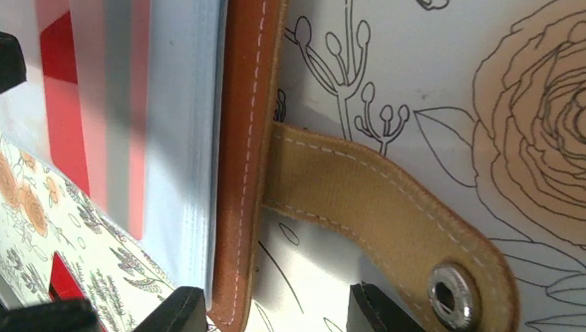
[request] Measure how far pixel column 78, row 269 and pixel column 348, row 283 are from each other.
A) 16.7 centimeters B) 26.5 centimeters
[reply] A
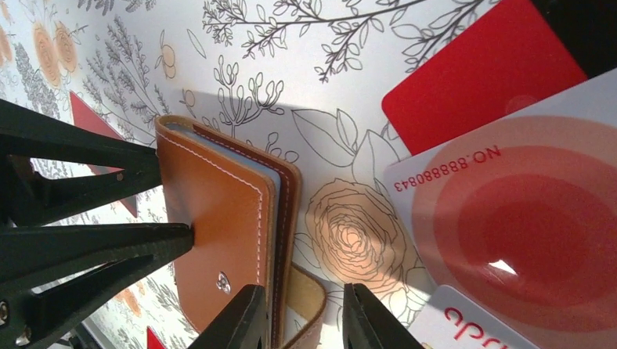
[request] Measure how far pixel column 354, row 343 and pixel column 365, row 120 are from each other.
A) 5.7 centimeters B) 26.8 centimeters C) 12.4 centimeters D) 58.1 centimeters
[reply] A
